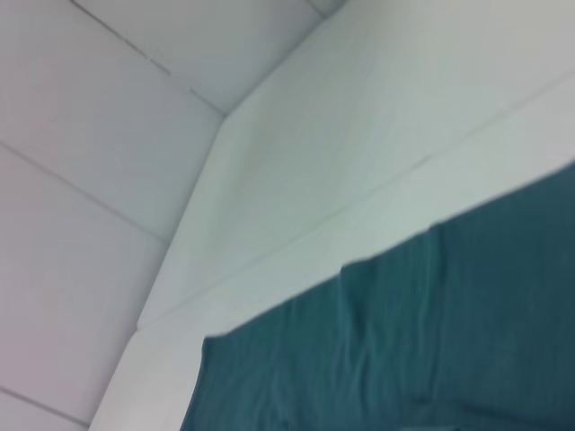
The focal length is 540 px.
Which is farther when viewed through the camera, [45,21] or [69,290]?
[45,21]

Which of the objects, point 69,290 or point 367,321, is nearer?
point 367,321

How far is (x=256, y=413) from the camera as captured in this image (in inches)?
20.77

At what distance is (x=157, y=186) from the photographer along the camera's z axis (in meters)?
1.206

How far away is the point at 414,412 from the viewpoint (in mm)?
370

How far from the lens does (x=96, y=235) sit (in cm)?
108.3

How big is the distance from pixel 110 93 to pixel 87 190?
0.243 metres

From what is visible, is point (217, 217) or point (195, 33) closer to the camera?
point (217, 217)

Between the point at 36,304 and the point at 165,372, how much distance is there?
33.5 cm

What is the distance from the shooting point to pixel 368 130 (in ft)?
2.169

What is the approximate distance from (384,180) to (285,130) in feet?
1.299

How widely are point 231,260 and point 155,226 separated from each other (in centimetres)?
41.8

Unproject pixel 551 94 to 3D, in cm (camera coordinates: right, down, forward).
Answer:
(20.3, -9.7, 43.2)

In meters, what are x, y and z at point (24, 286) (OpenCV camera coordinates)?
(-0.473, 0.123, 0.970)

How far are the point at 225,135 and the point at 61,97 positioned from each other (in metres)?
0.357

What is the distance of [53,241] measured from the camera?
3.371ft

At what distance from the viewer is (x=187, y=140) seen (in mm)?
1298

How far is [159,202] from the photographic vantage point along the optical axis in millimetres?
1196

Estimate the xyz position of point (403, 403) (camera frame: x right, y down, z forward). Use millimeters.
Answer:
(77, 130, 383)

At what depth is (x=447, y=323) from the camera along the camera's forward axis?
1.273ft

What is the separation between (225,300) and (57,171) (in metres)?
0.535

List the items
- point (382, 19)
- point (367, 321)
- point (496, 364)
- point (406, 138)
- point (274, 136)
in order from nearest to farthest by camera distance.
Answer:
point (496, 364) < point (367, 321) < point (406, 138) < point (382, 19) < point (274, 136)

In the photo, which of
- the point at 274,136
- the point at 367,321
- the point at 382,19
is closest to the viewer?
the point at 367,321
